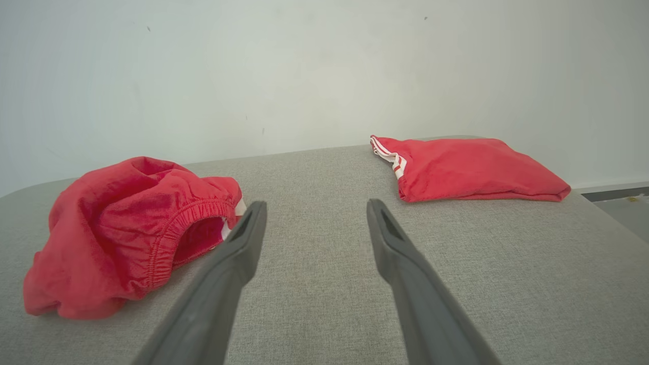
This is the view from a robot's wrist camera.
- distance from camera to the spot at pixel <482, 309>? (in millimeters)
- Roughly 193 mm.
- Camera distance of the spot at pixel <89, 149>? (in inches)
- Roughly 25.8 in.
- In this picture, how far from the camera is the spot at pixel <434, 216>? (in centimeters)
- Roughly 28.4 cm.
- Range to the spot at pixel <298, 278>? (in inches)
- Roughly 9.1 in.
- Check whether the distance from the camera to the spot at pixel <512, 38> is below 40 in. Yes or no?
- Yes.
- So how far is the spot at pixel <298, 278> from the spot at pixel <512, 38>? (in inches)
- Roughly 26.5 in.
